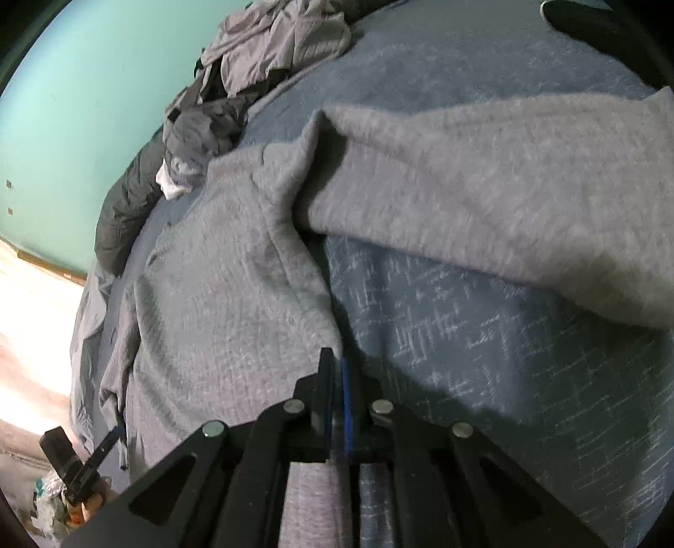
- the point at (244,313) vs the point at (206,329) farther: The point at (206,329)
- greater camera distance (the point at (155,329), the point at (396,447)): The point at (155,329)
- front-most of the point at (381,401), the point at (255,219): The point at (381,401)
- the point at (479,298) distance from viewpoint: 0.099m
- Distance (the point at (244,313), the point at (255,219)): 0.072m
